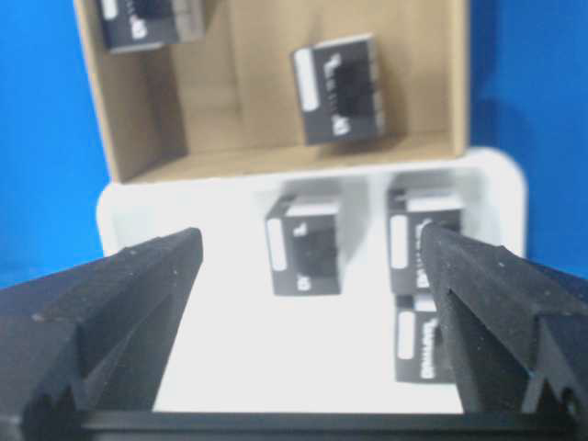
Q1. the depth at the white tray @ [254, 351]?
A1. Its depth is about 49.5 centimetres.

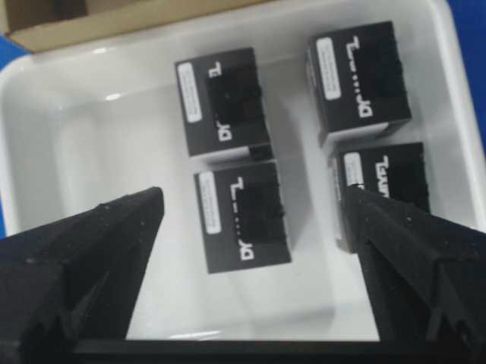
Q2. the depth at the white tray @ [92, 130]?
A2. Its depth is about 34.4 centimetres.

